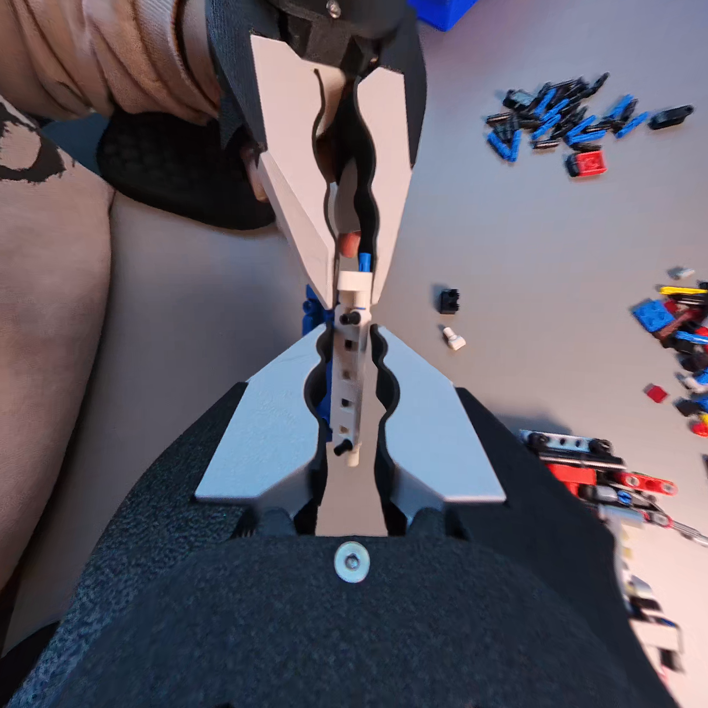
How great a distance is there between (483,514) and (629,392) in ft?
0.630

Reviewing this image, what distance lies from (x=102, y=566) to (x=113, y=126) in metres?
0.343

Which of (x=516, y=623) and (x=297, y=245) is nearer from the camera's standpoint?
(x=516, y=623)

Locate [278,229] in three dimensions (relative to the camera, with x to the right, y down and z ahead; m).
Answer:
(-0.060, -0.100, 0.237)

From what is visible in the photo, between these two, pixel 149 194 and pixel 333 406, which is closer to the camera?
pixel 333 406

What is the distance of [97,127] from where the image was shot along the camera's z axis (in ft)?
0.908

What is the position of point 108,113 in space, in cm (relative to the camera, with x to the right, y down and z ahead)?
(-21.0, -20.5, 25.4)

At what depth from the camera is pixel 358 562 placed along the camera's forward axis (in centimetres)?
5.2

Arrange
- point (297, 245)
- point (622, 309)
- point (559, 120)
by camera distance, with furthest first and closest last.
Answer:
point (559, 120), point (622, 309), point (297, 245)

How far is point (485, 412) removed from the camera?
0.284 feet

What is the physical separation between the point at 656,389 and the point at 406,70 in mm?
225

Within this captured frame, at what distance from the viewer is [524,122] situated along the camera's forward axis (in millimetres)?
224

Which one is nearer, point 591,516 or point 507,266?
point 591,516

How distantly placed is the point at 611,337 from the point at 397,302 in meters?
0.141

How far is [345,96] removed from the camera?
0.468 ft

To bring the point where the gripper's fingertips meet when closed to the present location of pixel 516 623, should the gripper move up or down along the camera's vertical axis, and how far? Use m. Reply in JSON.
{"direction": "down", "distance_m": 0.054}

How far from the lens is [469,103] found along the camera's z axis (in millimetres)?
239

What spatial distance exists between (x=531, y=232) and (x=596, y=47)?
0.169m

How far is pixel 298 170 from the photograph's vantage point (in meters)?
0.116

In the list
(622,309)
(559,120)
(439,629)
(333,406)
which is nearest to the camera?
(439,629)

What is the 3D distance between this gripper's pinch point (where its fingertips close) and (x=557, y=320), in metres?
0.145

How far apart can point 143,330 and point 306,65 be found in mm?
211

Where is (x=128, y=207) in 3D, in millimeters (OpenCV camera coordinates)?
(-196, -127, 258)

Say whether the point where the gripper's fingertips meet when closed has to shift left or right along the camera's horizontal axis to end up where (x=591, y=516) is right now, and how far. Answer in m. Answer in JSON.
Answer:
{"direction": "right", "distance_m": 0.048}

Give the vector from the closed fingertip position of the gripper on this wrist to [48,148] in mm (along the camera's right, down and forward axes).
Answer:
(-221, -134, 62)

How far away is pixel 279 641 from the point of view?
0.041 meters

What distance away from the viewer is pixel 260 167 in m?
0.117
